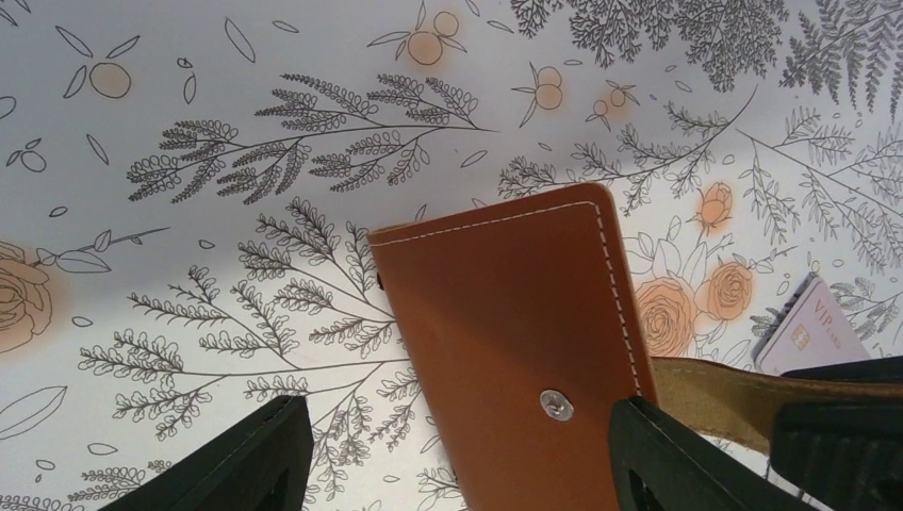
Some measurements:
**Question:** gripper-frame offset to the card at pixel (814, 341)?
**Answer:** 0.174 meters to the right; 0.062 meters down; 0.116 meters forward

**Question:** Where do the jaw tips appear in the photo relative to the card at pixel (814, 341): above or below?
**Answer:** below

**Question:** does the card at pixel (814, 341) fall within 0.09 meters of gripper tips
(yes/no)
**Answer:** no

